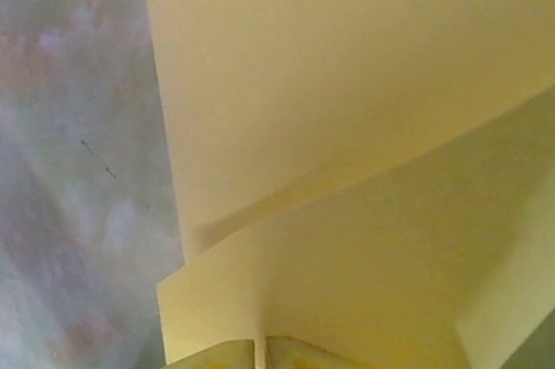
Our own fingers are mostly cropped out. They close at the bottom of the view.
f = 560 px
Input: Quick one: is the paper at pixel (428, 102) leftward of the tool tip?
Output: No
